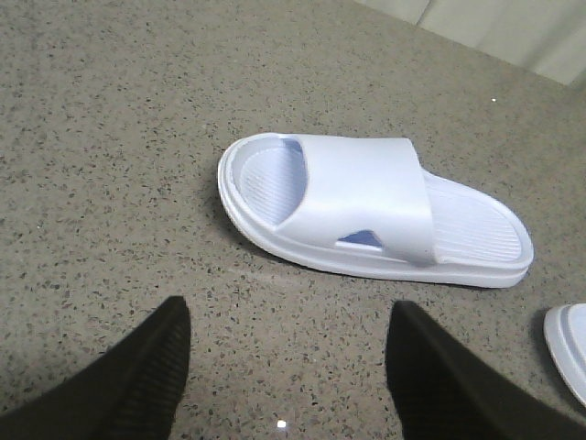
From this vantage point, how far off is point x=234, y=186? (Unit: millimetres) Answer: 251
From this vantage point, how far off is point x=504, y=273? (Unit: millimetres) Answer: 314
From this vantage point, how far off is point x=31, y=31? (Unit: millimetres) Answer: 305
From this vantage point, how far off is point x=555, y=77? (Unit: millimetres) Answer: 638
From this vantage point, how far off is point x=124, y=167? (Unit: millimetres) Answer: 271
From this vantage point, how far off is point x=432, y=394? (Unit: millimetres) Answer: 87
